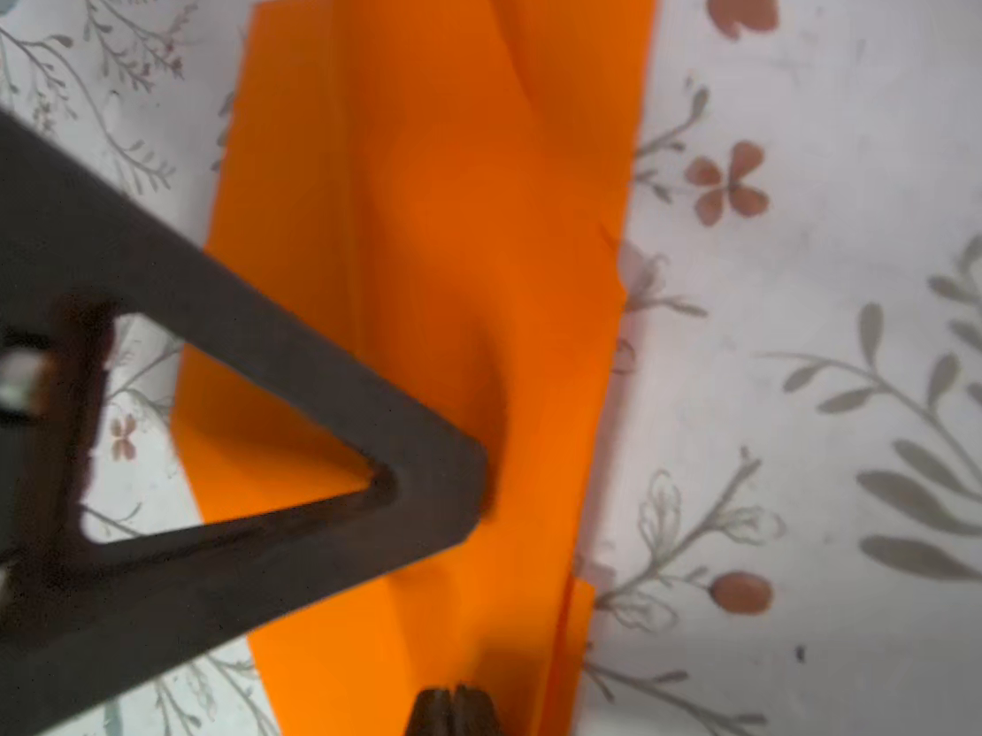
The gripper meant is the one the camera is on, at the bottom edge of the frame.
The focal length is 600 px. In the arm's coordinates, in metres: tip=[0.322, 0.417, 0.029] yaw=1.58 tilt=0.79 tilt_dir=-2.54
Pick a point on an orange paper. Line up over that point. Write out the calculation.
Orange paper: pixel (433, 128)
Where the gripper would land: (472, 709)
Offset right in the picture ≈ -0.002 m
Offset up in the picture ≈ 0.096 m
Picture right, in the arm's axes = (cos(yaw), sin(yaw)) = (cos(1.58), sin(1.58)) = (-0.009, 1.000)
Picture up, in the arm's axes = (-sin(yaw), cos(yaw)) = (-1.000, -0.009)
Move = offset right · picture right + offset up · picture up = -0.002 · (-0.009, 1.000) + 0.096 · (-1.000, -0.009) = (-0.096, -0.003) m
Target = tip + move = (0.322, 0.417) + (-0.096, -0.003) = (0.226, 0.414) m
Distance to move = √((-0.096)² + (-0.003)²) = 0.096 m
Lined up to begin with (within 0.02 m)? 0.096 ≥ 0.02, so no
